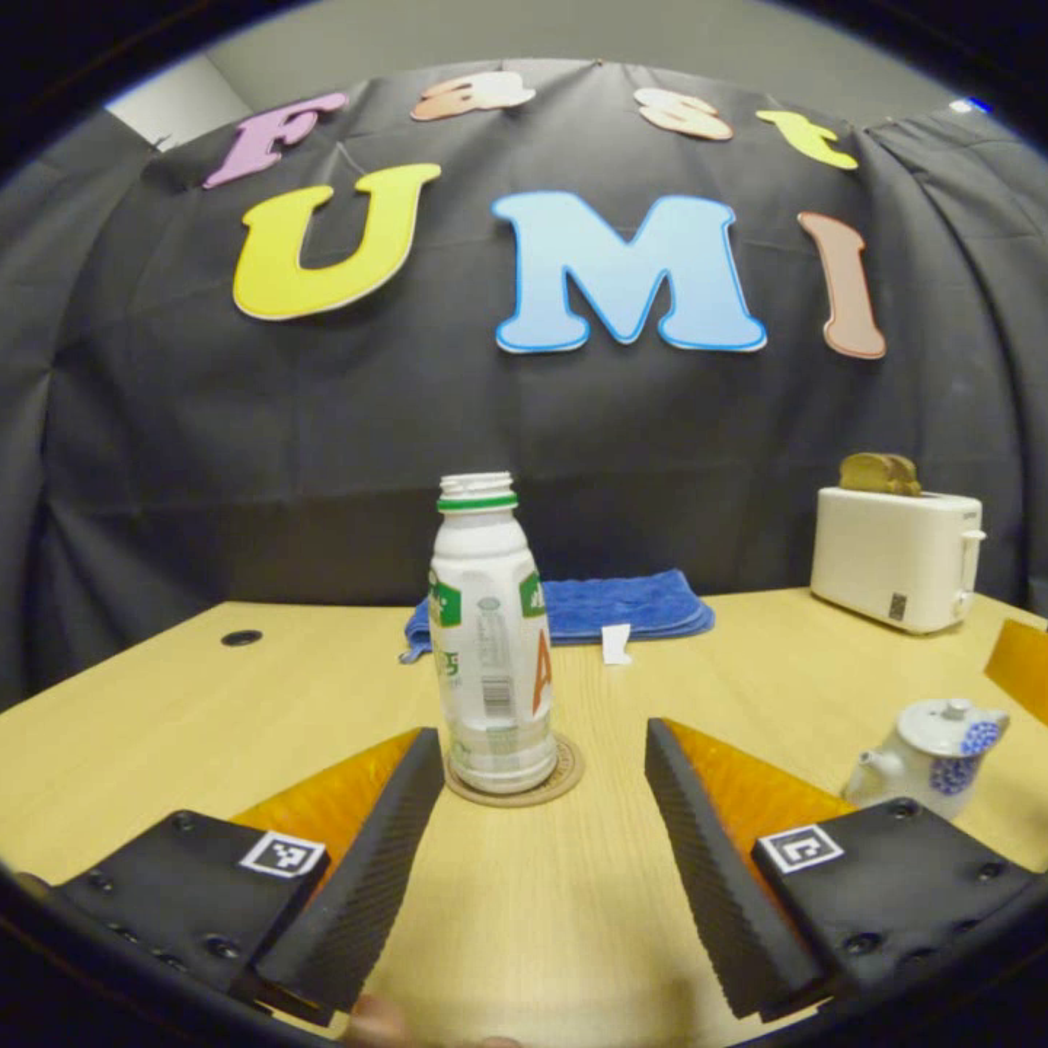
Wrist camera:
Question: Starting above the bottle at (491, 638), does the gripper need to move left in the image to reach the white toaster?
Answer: no

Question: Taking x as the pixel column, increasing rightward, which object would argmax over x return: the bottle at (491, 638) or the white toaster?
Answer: the white toaster

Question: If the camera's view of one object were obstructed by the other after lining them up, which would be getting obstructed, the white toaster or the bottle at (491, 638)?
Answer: the white toaster

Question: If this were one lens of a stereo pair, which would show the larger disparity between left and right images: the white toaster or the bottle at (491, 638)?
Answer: the bottle

